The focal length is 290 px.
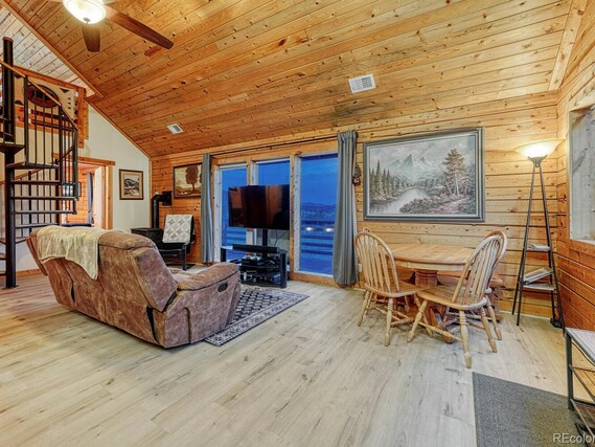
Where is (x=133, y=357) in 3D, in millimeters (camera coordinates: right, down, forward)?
(-1254, 1021, 2158)

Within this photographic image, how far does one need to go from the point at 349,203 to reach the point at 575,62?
99.6 inches

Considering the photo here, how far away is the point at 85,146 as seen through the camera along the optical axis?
17.8 feet

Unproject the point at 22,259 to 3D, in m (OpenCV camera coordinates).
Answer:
(-4.70, 0.61, 4.75)

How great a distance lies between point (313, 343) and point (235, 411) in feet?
3.25

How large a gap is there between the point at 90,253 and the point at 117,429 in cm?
136

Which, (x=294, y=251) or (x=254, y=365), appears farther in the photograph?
(x=294, y=251)

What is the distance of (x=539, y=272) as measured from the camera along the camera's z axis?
302 cm

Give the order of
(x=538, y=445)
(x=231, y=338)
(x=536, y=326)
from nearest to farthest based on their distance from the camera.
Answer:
1. (x=538, y=445)
2. (x=231, y=338)
3. (x=536, y=326)

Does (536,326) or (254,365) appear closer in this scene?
(254,365)

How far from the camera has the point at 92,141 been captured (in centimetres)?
552

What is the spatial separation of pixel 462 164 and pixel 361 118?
1426 millimetres

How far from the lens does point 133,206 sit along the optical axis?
627 cm

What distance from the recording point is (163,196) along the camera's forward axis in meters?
6.21

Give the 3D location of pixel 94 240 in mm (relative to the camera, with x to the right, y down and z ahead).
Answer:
(-1596, 132, 2212)

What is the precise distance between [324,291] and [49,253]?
10.3 feet

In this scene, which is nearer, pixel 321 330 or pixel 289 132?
pixel 321 330

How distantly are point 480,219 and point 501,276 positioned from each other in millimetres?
689

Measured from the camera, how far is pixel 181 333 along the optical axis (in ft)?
7.43

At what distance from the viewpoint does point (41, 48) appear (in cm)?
450

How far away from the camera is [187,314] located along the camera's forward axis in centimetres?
226

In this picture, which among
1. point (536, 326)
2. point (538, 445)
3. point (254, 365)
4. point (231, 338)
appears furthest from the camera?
point (536, 326)

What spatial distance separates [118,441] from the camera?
4.48 feet
